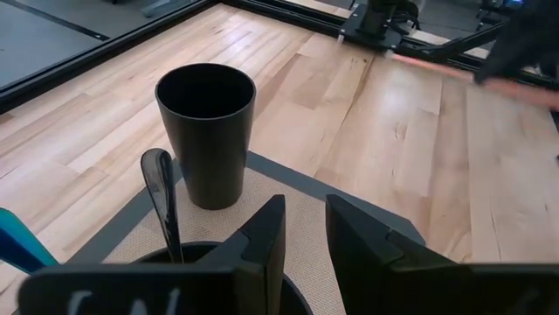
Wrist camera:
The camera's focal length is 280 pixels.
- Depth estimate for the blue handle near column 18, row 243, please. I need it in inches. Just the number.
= 5.9
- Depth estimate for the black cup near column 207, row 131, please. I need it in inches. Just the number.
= 8.2
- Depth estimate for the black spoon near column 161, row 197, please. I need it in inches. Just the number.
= 7.3
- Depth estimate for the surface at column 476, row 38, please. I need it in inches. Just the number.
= 21.3
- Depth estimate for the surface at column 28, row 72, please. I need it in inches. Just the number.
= 74.2
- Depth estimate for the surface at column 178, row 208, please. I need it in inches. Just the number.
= 11.7
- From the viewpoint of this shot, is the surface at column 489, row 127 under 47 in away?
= yes
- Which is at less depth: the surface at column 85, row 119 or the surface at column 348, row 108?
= surface at column 85, row 119
